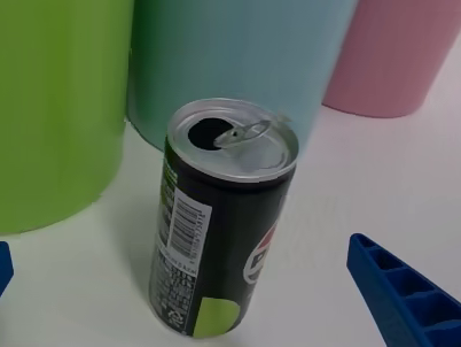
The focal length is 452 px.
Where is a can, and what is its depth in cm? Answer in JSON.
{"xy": [225, 216], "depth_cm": 16.6}
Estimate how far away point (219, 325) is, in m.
0.21
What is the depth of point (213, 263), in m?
0.18
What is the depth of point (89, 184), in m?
0.27
